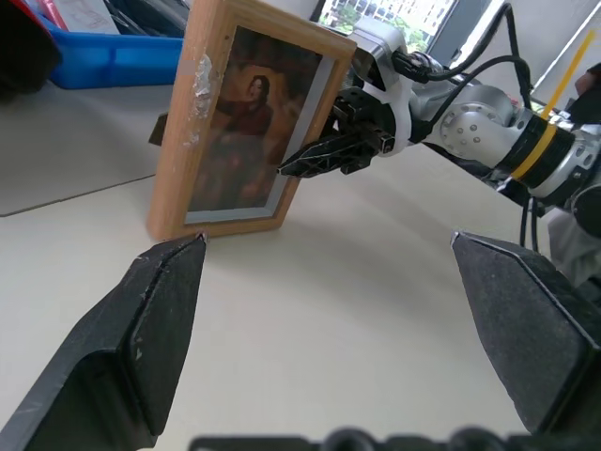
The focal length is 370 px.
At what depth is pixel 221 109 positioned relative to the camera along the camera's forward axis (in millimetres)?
229

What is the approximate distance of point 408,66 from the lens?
27.4 centimetres

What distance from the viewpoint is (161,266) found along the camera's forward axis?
7.4cm

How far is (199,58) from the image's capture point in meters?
0.200

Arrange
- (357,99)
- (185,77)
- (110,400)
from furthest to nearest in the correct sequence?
(357,99)
(185,77)
(110,400)

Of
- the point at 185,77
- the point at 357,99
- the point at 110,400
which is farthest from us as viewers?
the point at 357,99

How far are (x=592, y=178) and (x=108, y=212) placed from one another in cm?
39.1

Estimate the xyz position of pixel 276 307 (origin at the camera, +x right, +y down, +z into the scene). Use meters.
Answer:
(-0.017, 0.056, 0.257)

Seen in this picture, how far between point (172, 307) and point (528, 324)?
71 mm

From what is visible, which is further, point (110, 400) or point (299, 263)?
point (299, 263)

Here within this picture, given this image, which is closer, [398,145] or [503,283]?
[503,283]

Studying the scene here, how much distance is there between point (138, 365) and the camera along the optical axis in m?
0.062

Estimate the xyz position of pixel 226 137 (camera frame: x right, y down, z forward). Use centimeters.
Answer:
(-4.9, -6.0, 24.7)

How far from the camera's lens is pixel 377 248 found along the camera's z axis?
36.4cm

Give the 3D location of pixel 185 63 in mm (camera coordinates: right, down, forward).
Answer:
(-65, -92, 206)

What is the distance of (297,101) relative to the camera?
0.865 feet

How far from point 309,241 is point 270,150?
0.091 m

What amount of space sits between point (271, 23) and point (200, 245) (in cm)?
16.6

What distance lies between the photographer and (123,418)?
0.212ft

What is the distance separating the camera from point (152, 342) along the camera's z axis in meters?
0.067

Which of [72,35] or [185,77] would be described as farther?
[72,35]

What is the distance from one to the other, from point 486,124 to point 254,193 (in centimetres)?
20.6
